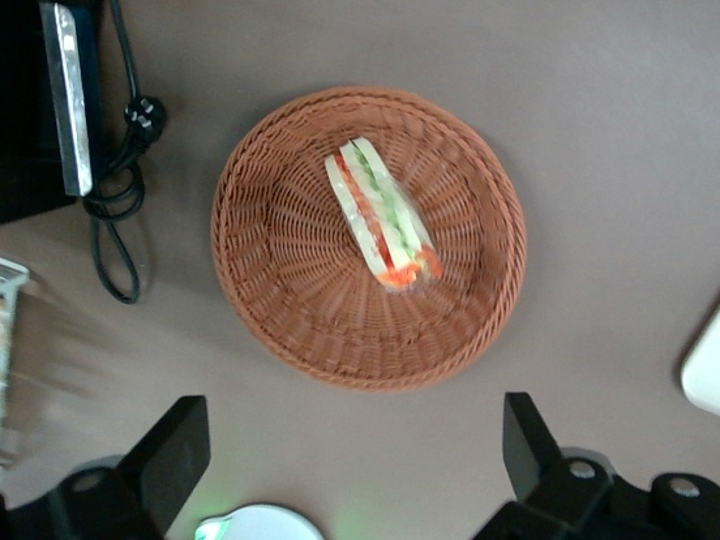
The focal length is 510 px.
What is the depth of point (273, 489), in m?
0.630
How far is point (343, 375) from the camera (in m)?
0.514
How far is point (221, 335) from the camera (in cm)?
57.3
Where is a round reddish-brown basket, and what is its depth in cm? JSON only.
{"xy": [296, 279], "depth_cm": 52.9}
